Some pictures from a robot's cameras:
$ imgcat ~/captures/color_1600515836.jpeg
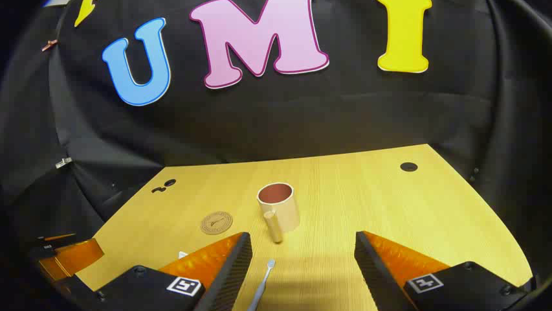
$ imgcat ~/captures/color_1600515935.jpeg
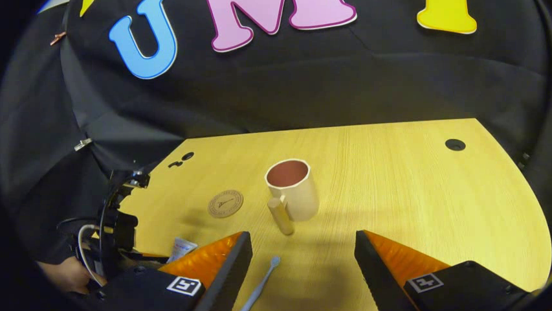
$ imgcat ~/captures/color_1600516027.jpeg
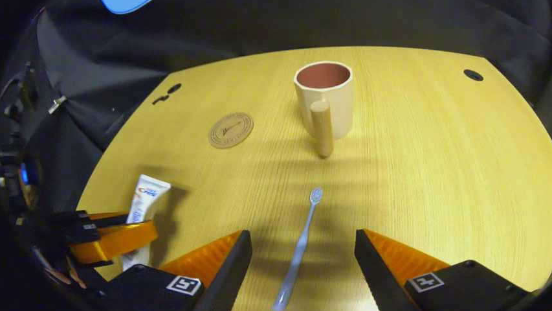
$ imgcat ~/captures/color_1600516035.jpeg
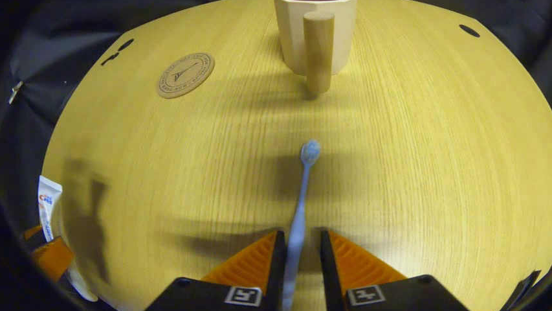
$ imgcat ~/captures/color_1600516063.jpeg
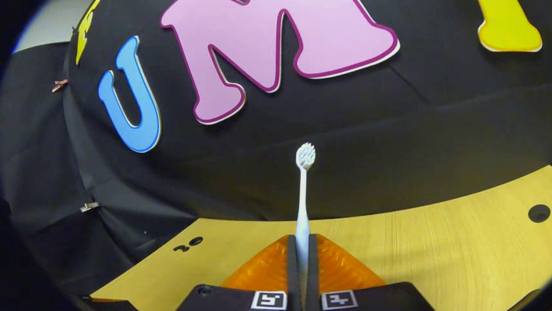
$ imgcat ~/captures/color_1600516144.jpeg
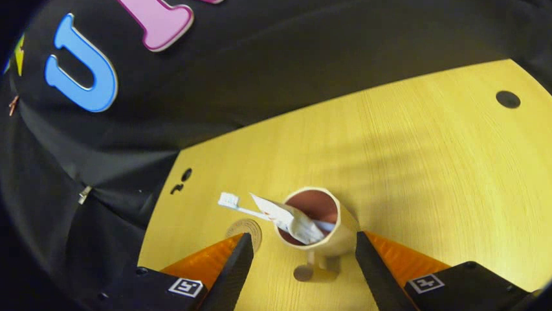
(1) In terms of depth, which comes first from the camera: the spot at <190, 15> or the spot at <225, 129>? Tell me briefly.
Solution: Closer: the spot at <190, 15>
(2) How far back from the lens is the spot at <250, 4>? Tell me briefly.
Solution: Somewhere near 22.7 cm.
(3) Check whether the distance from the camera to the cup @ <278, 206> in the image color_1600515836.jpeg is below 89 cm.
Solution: yep
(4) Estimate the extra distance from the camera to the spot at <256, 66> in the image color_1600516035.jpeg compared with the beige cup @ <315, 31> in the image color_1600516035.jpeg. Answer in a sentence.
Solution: I'd say 11.8 cm.
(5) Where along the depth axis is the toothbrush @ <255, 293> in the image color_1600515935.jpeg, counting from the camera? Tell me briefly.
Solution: Close to 25.3 cm.
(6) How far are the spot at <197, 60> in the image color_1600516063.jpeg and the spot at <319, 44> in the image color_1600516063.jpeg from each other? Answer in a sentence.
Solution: My estimate is 20.7 cm.
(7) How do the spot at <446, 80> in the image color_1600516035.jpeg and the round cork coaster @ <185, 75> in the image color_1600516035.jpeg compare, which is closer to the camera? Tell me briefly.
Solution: Looks like the spot at <446, 80> in the image color_1600516035.jpeg.
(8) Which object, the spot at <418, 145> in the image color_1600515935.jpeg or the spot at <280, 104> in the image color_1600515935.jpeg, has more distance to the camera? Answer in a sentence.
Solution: The spot at <280, 104> in the image color_1600515935.jpeg lies farther out.
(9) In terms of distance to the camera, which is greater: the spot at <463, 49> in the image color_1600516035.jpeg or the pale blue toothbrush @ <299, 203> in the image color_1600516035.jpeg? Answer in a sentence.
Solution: The farther one is the spot at <463, 49> in the image color_1600516035.jpeg.
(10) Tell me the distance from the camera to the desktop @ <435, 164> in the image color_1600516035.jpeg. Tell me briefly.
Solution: Approximately 15.1 cm.
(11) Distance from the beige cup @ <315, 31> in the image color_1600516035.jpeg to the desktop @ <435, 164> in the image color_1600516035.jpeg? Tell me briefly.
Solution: roughly 16.4 cm
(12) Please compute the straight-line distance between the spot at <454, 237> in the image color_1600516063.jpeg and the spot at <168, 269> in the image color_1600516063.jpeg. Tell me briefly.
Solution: ~67.5 cm
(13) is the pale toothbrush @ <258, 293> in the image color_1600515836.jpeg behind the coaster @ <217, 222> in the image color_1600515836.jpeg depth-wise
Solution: nope
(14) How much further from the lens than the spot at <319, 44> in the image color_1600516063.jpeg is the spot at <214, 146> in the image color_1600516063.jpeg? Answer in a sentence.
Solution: It's 17.4 cm farther away.
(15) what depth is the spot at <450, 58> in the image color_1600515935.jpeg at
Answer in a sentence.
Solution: The camera is 31.2 cm from the spot at <450, 58> in the image color_1600515935.jpeg.
